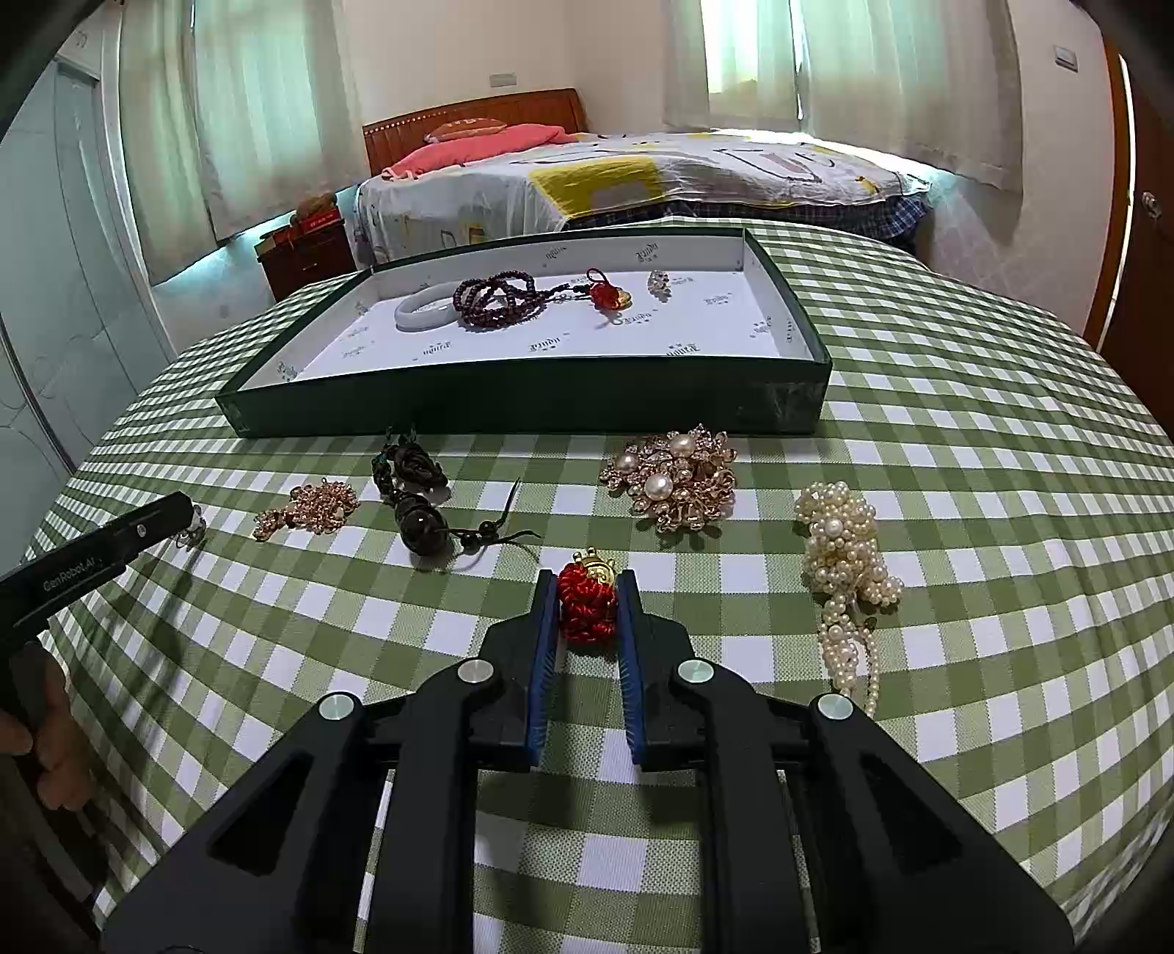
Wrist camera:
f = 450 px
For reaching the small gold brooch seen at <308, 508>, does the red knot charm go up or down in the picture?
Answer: down
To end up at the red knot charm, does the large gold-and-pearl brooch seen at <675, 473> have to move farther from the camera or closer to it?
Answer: farther
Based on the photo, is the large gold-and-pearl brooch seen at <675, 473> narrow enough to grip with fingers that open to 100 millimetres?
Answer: Yes.
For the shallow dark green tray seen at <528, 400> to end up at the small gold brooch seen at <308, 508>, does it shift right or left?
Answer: left
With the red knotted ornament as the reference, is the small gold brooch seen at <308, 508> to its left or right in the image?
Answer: left
